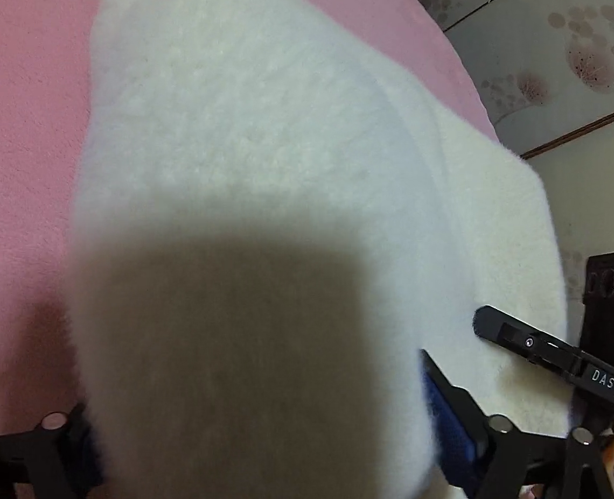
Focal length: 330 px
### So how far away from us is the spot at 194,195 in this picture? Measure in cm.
Somewhere near 9.0 centimeters.

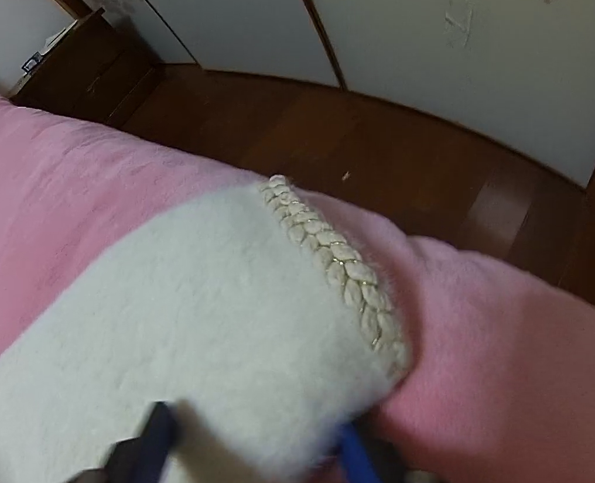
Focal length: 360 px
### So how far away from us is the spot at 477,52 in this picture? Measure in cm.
Somewhere near 58.9 centimeters.

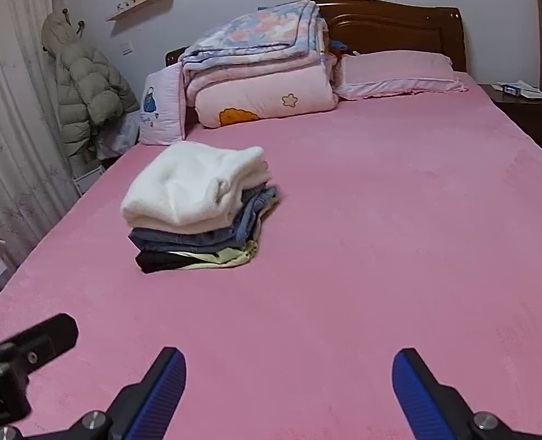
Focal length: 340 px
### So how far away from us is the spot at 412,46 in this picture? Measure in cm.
Somewhere near 156.4 centimeters.

